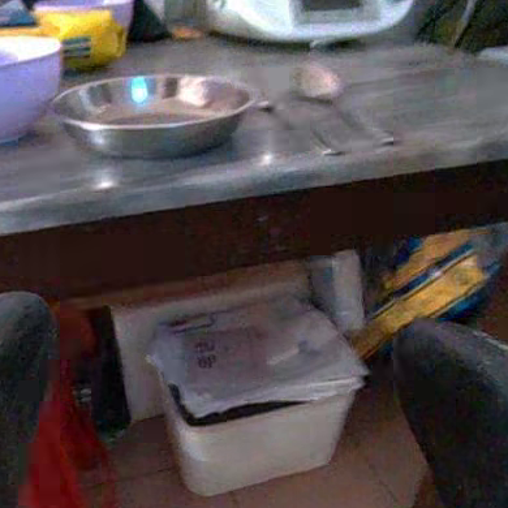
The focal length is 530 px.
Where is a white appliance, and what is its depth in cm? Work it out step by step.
Position in the image: (282, 13)
Endpoints: (206, 13), (409, 13)
Size in the image = 409 - 206 = 203 px
True size ≈ 28.3 cm
Distance = focal length · true size / size in the image = 530 · 28.3 / 203 = 73.9 cm
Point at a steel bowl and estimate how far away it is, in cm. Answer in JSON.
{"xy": [140, 115], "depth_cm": 44.3}
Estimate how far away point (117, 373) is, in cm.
102.7
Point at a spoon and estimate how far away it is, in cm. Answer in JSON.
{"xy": [319, 82], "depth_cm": 49.9}
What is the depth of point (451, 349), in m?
0.09
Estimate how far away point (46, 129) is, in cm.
43.7
